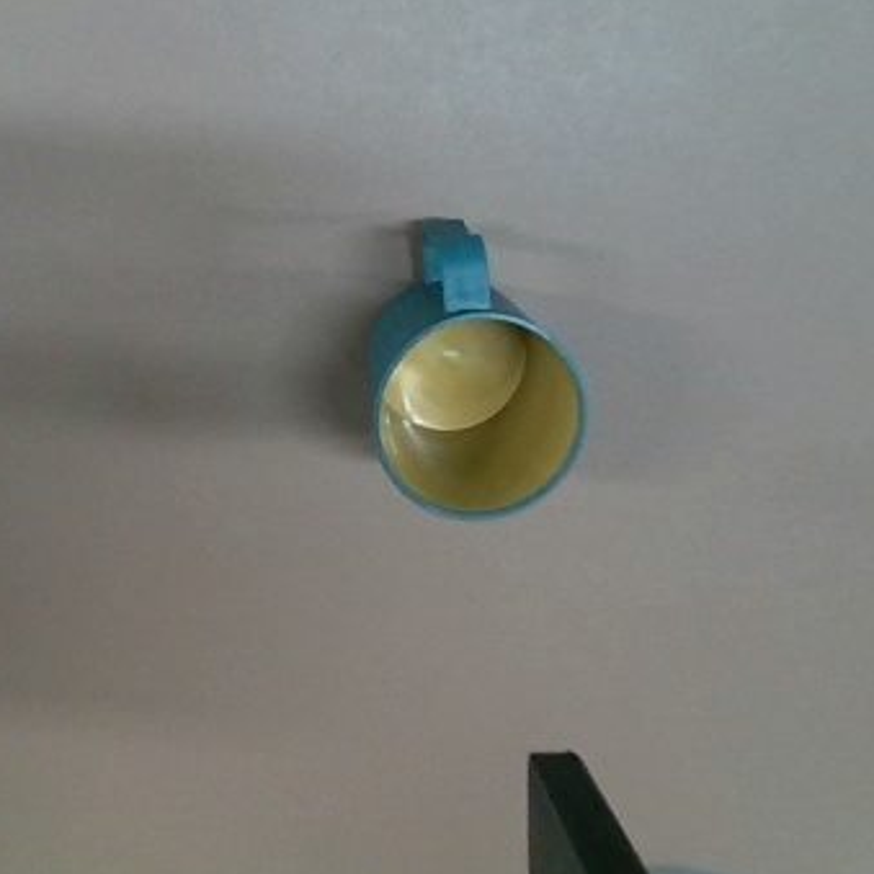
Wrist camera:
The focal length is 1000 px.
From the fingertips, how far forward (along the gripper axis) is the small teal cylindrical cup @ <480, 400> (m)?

around 0.309 m

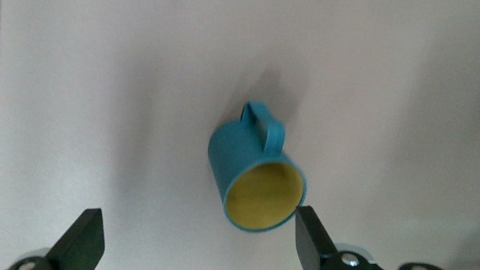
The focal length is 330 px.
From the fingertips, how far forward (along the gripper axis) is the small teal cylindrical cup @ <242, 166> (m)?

around 0.118 m

